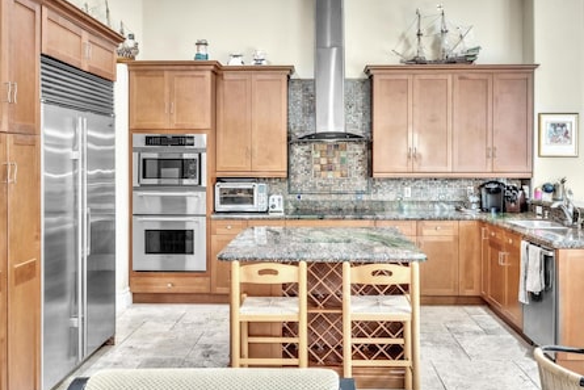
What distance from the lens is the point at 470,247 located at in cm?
489

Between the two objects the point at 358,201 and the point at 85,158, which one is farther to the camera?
the point at 358,201

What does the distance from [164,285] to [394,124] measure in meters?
2.88

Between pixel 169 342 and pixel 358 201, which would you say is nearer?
pixel 169 342

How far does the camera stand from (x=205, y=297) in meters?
5.07

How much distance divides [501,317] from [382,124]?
2175 mm

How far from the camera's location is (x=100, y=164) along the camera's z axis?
3475 millimetres

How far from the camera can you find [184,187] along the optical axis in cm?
496

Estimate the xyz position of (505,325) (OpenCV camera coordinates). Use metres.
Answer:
(1.88, 1.14, 4.34)

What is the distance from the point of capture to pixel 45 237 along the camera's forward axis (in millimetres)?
2856

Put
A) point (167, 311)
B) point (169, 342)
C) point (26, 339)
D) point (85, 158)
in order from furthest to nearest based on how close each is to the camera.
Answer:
point (167, 311) > point (169, 342) > point (85, 158) > point (26, 339)

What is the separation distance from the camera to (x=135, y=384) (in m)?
1.37

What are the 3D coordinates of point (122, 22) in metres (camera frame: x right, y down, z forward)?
(-1.81, -1.84, 5.22)

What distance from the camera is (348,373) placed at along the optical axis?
2.81 m

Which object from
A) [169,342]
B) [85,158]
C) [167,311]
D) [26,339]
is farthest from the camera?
[167,311]

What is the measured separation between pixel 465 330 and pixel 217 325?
215cm

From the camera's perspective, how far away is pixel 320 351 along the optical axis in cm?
307

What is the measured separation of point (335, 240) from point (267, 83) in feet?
8.41

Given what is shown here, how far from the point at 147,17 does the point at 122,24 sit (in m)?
0.37

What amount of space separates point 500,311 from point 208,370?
3.74 metres

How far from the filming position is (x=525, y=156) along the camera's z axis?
505 cm

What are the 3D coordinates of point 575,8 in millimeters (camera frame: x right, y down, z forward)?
(2915, -1916, 4925)
